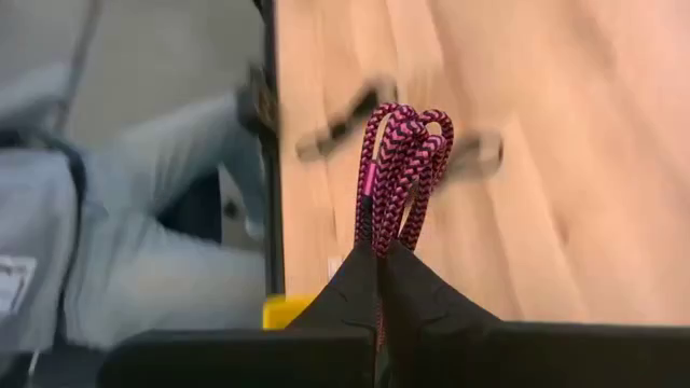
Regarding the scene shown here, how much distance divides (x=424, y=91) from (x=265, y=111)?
0.170m

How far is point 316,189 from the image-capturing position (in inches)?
14.37

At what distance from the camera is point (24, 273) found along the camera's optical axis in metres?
0.588

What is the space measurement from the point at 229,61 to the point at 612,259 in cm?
185.9

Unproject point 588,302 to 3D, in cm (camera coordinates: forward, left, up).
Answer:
(25.7, -18.2, -7.8)

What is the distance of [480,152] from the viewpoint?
1.061ft

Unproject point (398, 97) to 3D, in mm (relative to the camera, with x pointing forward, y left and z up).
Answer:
(373, -60, 106)

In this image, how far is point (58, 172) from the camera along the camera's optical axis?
0.673 meters

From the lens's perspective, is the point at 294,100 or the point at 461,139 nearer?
the point at 461,139

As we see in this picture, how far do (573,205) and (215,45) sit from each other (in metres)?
1.975

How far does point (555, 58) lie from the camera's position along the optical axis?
0.333 meters

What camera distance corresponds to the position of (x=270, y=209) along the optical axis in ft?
1.224

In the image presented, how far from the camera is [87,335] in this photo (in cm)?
64.7

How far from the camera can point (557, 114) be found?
31.3cm

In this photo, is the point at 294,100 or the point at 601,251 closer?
the point at 601,251

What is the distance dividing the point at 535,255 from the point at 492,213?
4.7cm

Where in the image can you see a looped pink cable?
[398,171]

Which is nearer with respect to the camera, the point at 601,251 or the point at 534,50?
the point at 601,251
